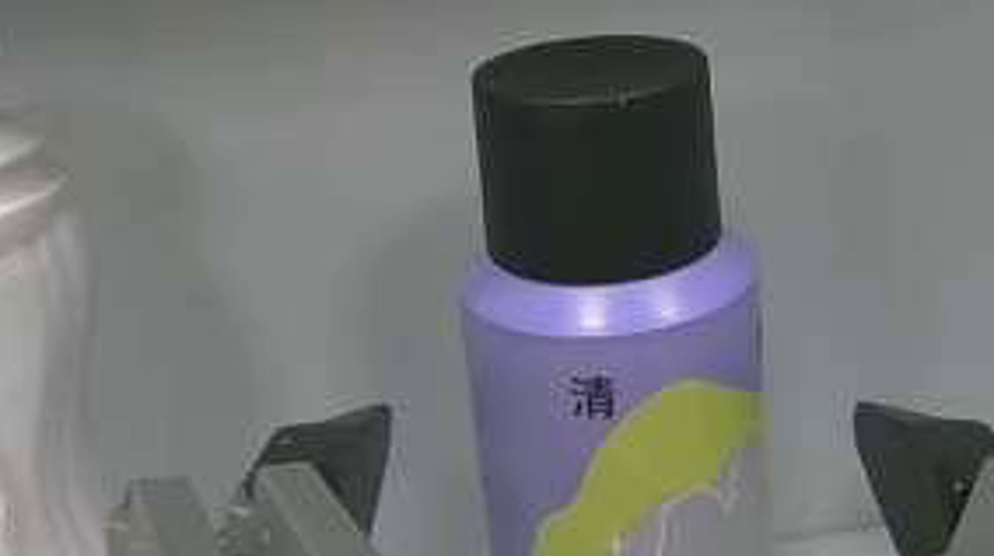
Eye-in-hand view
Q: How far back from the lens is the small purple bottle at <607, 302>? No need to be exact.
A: 19 cm
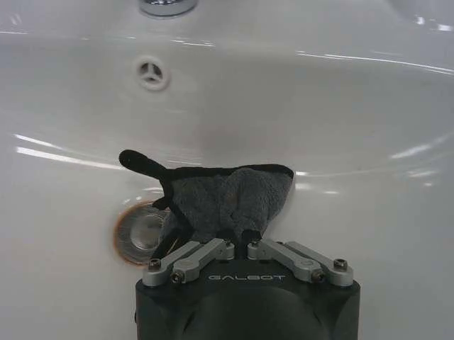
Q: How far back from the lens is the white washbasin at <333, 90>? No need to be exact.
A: 22 cm
